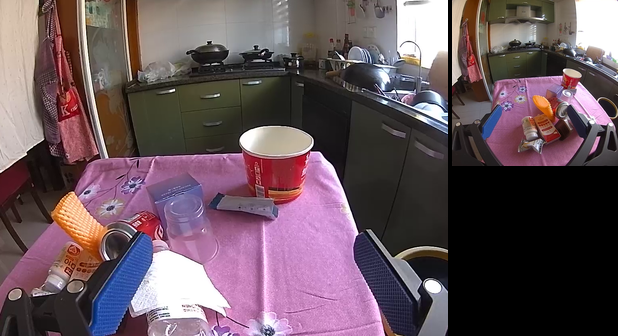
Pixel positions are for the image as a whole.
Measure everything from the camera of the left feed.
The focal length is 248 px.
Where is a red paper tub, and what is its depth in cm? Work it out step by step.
Pixel: (276, 163)
Edges: (243, 156), (306, 170)
Apparent size = √((306 − 243)² + (170 − 156)²) = 65 px
Actual size ≈ 10.9 cm
Depth = focal length × actual size ÷ apparent size = 248 × 10.9 ÷ 65 = 41.6 cm
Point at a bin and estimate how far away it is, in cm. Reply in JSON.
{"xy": [436, 263], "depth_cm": 35.4}
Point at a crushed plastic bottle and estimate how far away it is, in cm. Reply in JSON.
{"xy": [178, 329], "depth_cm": 17.7}
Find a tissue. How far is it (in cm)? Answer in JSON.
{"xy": [180, 281], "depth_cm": 22.6}
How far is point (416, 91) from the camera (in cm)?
105.5
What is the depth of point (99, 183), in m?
0.543
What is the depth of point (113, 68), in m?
1.462
